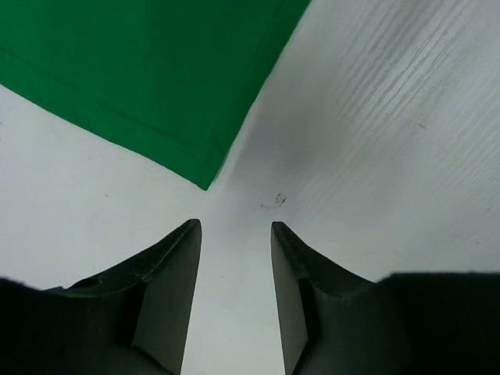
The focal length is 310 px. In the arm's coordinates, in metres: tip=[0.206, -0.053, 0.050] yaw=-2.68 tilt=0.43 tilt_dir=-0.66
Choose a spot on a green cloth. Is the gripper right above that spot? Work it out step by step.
Green cloth: pixel (162, 77)
Going straight down, the gripper lands at: (250, 189)
Offset right in the image ≈ -0.047 m
Offset up in the image ≈ 0.063 m
Image right, in the arm's axes = (cos(yaw), sin(yaw)) = (cos(-2.68), sin(-2.68)) = (-0.895, -0.445)
Image up, in the arm's axes = (-sin(yaw), cos(yaw)) = (0.445, -0.895)
Move = offset right · image right + offset up · image up = -0.047 · (-0.895, -0.445) + 0.063 · (0.445, -0.895) = (0.070, -0.035) m
Target = tip + move = (0.206, -0.053) + (0.070, -0.035) = (0.276, -0.088) m
Length of the move = √(0.070² + (-0.035)²) = 0.078 m
Lined up (within 0.02 m)? 0.078 ≥ 0.02, so no
